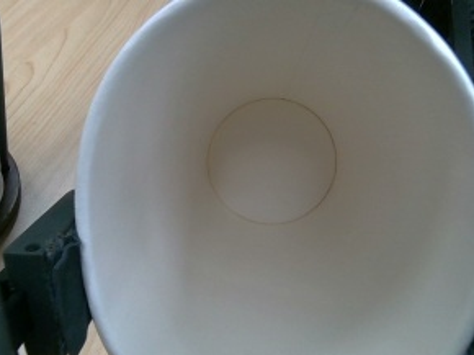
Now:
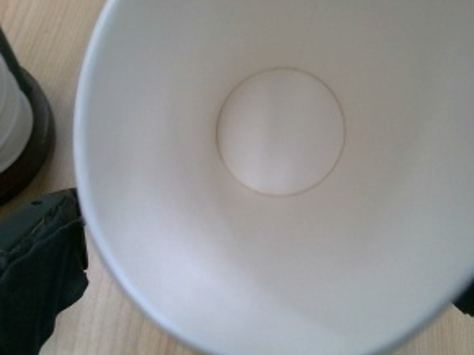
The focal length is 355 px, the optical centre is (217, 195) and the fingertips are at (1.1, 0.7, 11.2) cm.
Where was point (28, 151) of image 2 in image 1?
out of view
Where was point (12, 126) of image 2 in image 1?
out of view
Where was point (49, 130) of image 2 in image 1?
[15, 207]
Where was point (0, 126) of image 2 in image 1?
out of view
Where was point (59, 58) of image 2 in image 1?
[41, 147]
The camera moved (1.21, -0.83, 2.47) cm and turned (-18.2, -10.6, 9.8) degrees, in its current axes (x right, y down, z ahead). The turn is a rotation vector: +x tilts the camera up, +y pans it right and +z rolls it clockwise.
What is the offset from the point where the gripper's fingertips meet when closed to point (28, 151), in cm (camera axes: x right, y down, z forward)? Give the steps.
Same point in image 1: out of view, so can't triangulate
Depth: about 19.9 cm
Right of the camera = (x - centre x) * depth / focal length = (28 - 217) * 19.9 / 355 = -10.6 cm
Down from the camera = (y - centre y) * depth / focal length = (151 - 195) * 19.9 / 355 = -2.5 cm
From the fingertips = (right, down, depth) - fingertips = (-10.6, -2.5, 19.9) - (1.1, 0.7, 11.2) = (-11.7, -3.2, 8.7) cm
Is that point where the fingertips would close? no
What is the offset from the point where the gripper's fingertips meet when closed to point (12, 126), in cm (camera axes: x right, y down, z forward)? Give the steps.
Same point in image 1: out of view, so can't triangulate
Depth: about 18.3 cm
Right of the camera = (x - centre x) * depth / focal length = (12 - 217) * 18.3 / 355 = -10.6 cm
Down from the camera = (y - centre y) * depth / focal length = (126 - 195) * 18.3 / 355 = -3.6 cm
From the fingertips = (right, down, depth) - fingertips = (-10.6, -3.6, 18.3) - (1.1, 0.7, 11.2) = (-11.7, -4.3, 7.1) cm
Is that point where the fingertips would close? no
